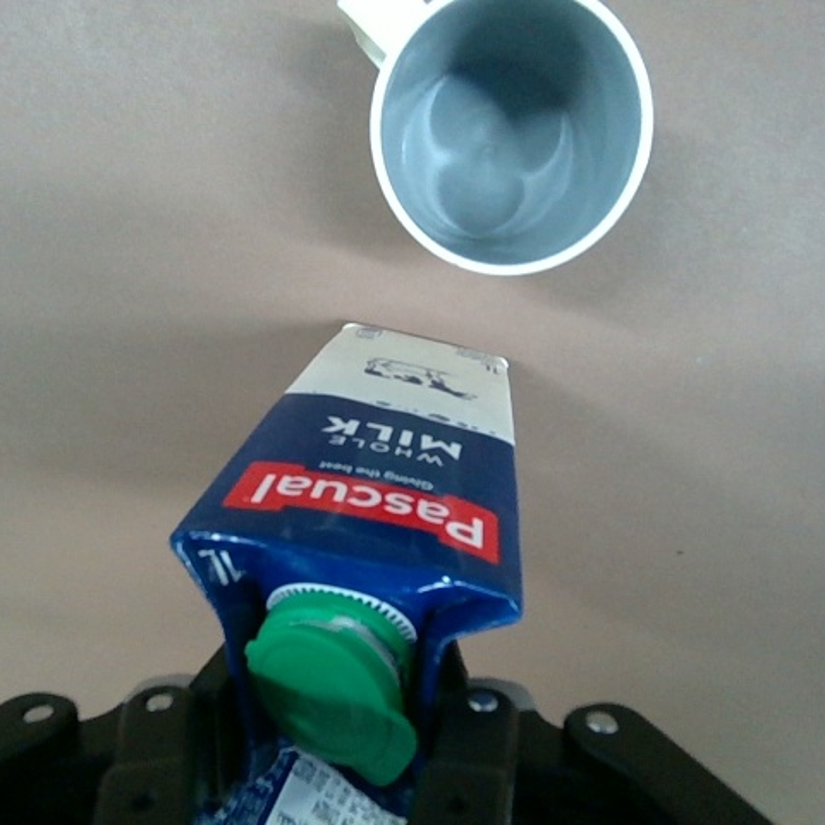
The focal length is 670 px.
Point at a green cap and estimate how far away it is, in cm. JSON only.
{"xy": [330, 660], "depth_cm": 11.0}
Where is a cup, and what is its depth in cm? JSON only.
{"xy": [513, 103], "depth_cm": 27.6}
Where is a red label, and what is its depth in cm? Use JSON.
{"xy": [272, 485], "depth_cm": 13.2}
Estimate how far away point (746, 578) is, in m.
0.338
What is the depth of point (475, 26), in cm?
22.0
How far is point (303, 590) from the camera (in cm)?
11.5
